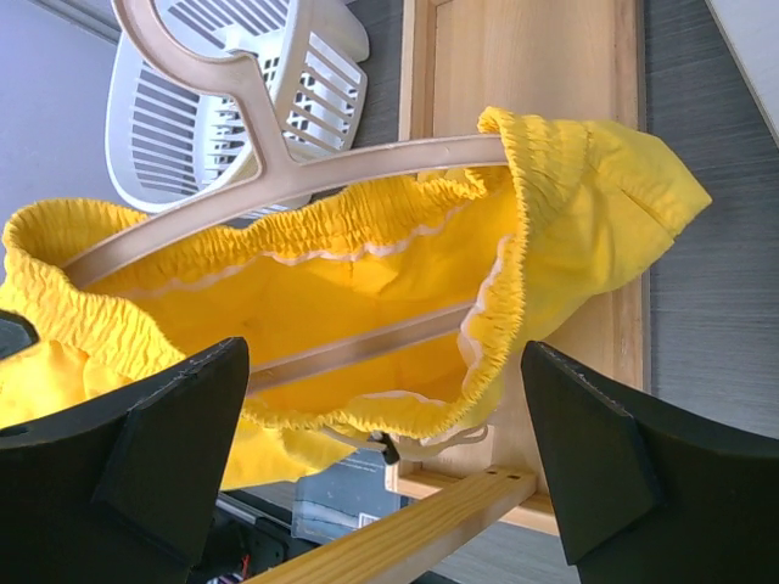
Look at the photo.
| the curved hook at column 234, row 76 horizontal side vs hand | left |
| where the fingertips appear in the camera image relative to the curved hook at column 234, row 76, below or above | below |
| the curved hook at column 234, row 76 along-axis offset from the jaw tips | 12.8 cm |
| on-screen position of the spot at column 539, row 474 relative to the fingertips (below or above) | below |
